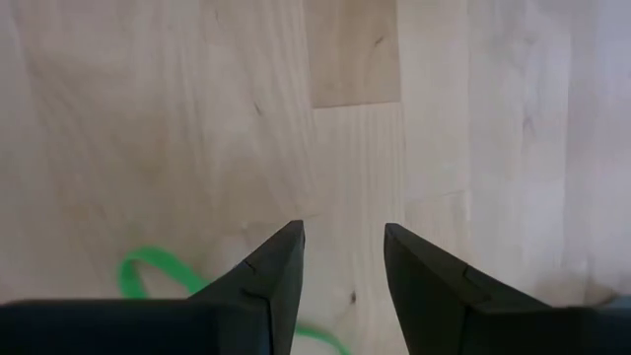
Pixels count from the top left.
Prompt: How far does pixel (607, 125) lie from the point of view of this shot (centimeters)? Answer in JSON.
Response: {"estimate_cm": 23.8}

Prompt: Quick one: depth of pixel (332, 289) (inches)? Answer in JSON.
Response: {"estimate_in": 5.9}

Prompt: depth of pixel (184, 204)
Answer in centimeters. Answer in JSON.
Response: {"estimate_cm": 11.9}

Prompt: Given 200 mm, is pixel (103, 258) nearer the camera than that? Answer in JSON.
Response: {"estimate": true}

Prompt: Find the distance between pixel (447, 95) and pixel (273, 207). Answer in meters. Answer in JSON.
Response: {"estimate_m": 0.109}

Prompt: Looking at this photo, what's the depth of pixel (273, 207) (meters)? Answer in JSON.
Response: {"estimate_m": 0.134}

